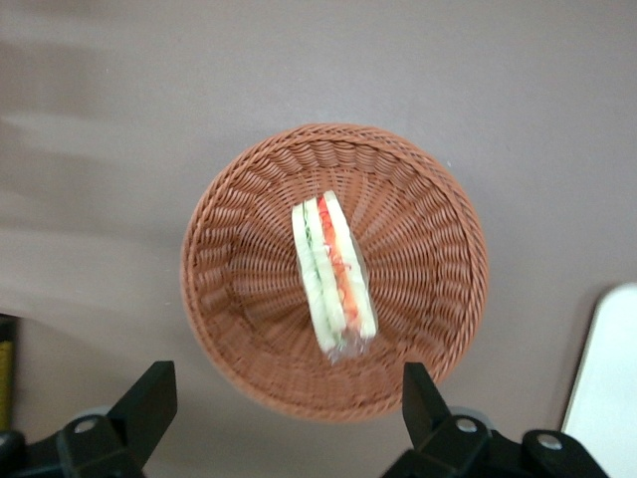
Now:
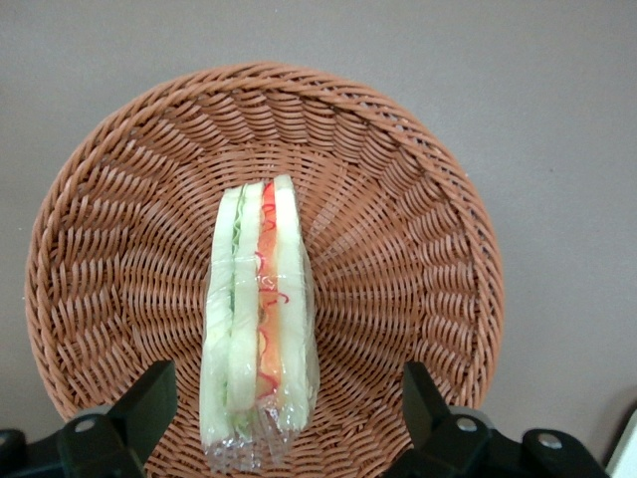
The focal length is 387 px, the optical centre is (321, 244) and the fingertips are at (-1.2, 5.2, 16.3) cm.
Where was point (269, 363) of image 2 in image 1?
[349, 303]
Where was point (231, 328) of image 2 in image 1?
[322, 289]
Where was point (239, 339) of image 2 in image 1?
[329, 293]
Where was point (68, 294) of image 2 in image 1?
[206, 292]
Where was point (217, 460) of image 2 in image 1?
[332, 357]
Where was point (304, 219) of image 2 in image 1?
[346, 216]
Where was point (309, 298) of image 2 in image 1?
[362, 266]
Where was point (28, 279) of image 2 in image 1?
[182, 285]
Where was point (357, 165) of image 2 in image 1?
[374, 173]
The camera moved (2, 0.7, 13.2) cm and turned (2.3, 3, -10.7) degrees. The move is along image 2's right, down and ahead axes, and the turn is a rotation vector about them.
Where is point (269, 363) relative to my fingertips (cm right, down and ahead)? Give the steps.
In image 1: (349, 303)
Lens distortion: small
With the camera's turn undone = (349, 303) rotated by (-2.3, -3, 10.7) degrees = (316, 321)
Parallax in x = 316 - 269 = 47 px
Pixels from centre = 316 - 321 = -5 px
Depth = (focal length * move right - pixels from centre * move ahead) / parallax = (387 * 2 - (-5) * 13.2) / 47 = (774 - (-66)) / 47 = 840 / 47 = 17.9 cm
Right of the camera = (x - centre x) * depth / focal length = (269 - 321) * 17.9 / 387 = -2.4 cm
Down from the camera = (y - centre y) * depth / focal length = (363 - 244) * 17.9 / 387 = 5.5 cm
Offset = (right, down, depth) - fingertips = (-2.4, 5.5, 17.9) - (-1.2, 5.2, 16.3) = (-1.2, 0.3, 1.6) cm
Between the fingers? maybe
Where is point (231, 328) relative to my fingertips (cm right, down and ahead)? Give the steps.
In image 1: (322, 289)
Lens distortion: small
With the camera's turn undone = (322, 289) rotated by (-2.3, -3, 10.7) degrees = (292, 302)
Parallax in x = 292 - 231 = 61 px
Pixels from centre = 292 - 321 = -29 px
Depth = (focal length * move right - pixels from centre * move ahead) / parallax = (387 * 2 - (-29) * 13.2) / 61 = (774 - (-382.8)) / 61 = 1156.8 / 61 = 19.0 cm
Right of the camera = (x - centre x) * depth / focal length = (231 - 321) * 19.0 / 387 = -4.4 cm
Down from the camera = (y - centre y) * depth / focal length = (328 - 244) * 19.0 / 387 = 4.1 cm
Offset = (right, down, depth) - fingertips = (-4.4, 4.1, 19.0) - (-1.2, 5.2, 16.3) = (-3.2, -1.1, 2.7) cm
Between the fingers? no
